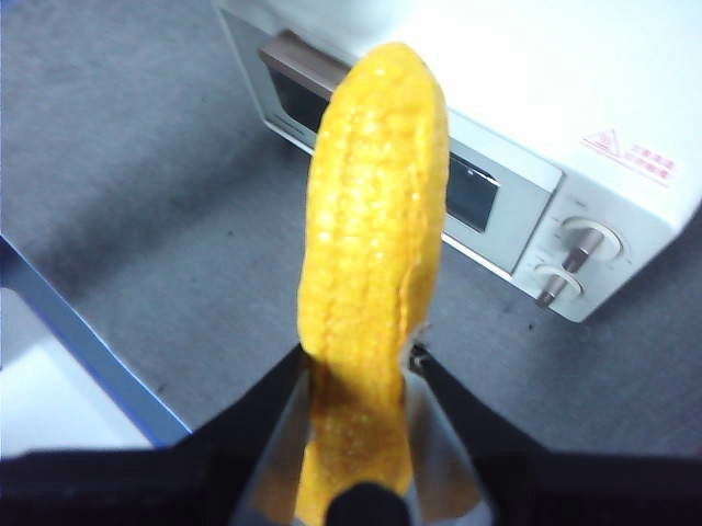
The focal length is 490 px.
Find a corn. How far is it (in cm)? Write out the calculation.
Position in the image: (374, 253)
Edge pixels: (300, 279), (433, 291)
Span in pixels = sqrt((433 - 300)**2 + (291 - 279)**2) = 134 px
Actual span ~ 3.1 cm
Distance from the camera = focal length * actual span / span in pixels = 490 * 3.1 / 134 = 11.3 cm
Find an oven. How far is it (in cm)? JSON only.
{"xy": [614, 98], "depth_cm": 27.9}
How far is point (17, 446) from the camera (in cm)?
43.1
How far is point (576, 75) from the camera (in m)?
0.287
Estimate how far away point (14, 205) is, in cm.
53.0
